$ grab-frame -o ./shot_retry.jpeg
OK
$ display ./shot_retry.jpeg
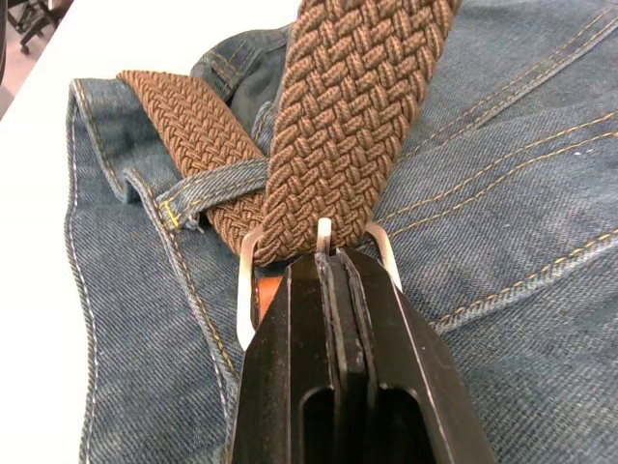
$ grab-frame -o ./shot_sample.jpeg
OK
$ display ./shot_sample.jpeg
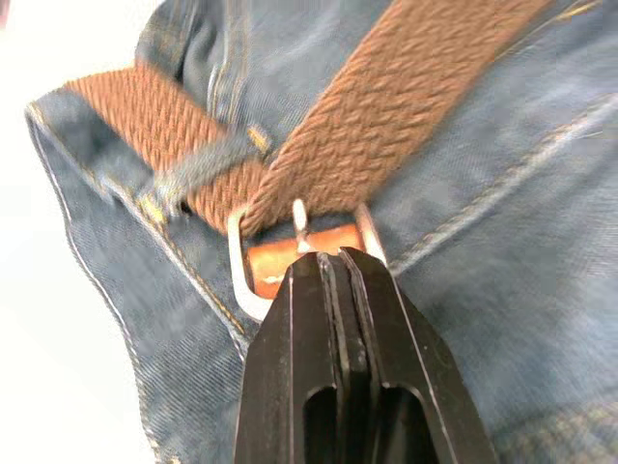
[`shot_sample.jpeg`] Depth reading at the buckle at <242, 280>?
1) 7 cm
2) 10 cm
2
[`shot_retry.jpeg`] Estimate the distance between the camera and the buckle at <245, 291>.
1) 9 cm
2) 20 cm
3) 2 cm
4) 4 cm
1
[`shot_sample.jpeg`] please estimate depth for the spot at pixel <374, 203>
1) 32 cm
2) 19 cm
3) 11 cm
3
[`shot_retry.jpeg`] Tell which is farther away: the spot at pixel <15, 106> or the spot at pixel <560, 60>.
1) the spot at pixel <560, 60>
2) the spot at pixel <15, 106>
2
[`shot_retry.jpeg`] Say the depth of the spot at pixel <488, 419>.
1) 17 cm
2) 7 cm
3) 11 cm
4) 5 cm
2
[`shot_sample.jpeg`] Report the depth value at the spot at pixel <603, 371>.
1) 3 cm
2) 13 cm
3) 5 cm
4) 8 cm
4
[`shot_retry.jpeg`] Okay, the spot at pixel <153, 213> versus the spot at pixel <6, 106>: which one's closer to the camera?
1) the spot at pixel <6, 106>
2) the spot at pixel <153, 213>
2
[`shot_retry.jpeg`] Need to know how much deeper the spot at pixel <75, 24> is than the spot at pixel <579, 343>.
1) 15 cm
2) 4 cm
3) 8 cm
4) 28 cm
4
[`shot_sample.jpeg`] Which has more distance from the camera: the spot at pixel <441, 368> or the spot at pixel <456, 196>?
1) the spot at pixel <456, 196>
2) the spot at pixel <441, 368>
1
